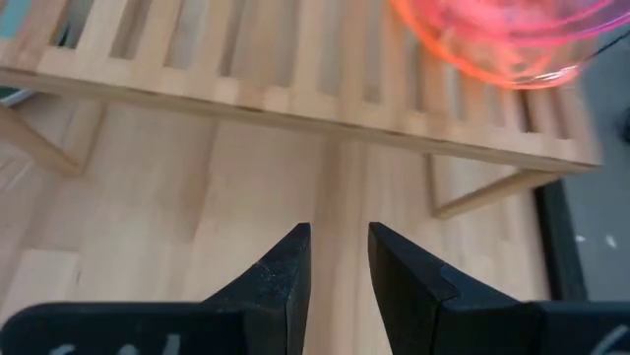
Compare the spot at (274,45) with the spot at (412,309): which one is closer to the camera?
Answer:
the spot at (412,309)
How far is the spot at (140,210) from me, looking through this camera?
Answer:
29.3 cm
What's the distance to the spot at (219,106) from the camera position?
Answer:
16.7 cm
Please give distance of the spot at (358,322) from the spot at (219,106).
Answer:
23.8 cm
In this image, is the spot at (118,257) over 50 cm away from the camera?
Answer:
no
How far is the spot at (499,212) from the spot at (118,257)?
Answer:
40.7 cm
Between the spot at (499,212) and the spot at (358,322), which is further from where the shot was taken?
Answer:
the spot at (499,212)
